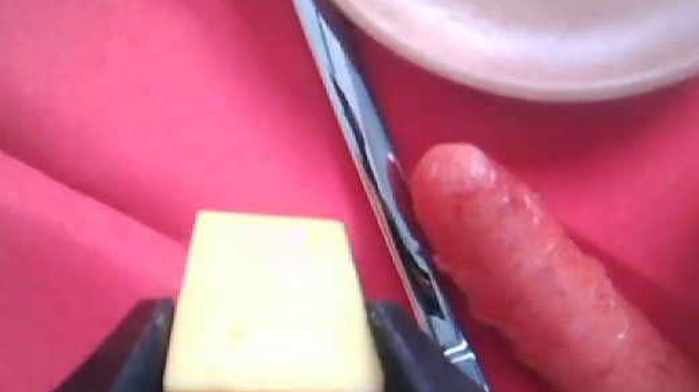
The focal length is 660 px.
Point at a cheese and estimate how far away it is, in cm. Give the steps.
Pixel: (273, 376)
Edge pixels: (166, 368), (379, 368)
Size in the image = 379 - 166 = 213 px
Physical size ≈ 3.2 cm
Depth = focal length * physical size / size in the image = 660 * 3.2 / 213 = 9.9 cm
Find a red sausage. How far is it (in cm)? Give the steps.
Pixel: (530, 283)
Edge pixels: (516, 353), (604, 268)
Size in the image = sqrt((604 - 516)^2 + (353 - 268)^2) = 122 px
Physical size ≈ 2.8 cm
Depth = focal length * physical size / size in the image = 660 * 2.8 / 122 = 15.1 cm
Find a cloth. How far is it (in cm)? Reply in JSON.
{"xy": [75, 65], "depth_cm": 16.5}
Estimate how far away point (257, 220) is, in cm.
13.2
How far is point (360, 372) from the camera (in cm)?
9.6
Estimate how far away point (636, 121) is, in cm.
16.9
